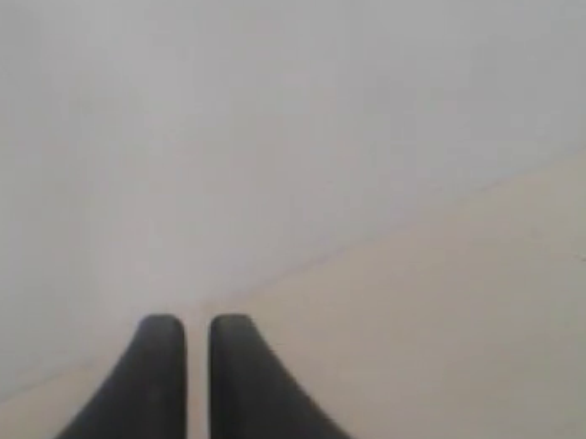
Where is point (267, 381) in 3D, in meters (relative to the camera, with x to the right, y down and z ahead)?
(-0.003, 0.019, 0.096)

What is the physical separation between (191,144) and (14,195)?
142 millimetres

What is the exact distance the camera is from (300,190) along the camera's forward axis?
2.358ft

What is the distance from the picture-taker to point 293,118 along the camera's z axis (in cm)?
68.2

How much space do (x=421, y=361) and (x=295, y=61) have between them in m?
0.248

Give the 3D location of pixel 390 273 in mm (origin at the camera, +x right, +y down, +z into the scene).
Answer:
(84, 47, 737)

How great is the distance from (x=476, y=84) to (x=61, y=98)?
0.412 metres

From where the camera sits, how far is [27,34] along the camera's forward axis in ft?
1.689

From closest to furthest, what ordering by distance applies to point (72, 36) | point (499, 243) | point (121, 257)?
point (72, 36)
point (121, 257)
point (499, 243)

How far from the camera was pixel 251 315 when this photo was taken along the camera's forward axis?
691 millimetres

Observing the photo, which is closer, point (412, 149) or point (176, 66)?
point (176, 66)

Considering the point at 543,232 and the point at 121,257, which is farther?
the point at 543,232

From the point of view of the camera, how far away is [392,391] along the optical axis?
58.6 cm

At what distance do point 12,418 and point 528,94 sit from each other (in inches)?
22.34

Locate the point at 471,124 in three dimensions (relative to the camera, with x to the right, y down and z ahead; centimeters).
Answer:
(16.8, -9.1, 80.9)

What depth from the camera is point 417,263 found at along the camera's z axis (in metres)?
0.752

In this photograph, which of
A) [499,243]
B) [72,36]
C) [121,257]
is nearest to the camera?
[72,36]

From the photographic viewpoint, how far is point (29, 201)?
0.568 m

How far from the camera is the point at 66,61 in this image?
0.538 metres

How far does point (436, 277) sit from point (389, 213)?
0.088 m

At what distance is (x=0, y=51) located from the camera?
20.07 inches

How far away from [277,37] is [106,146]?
15.9cm
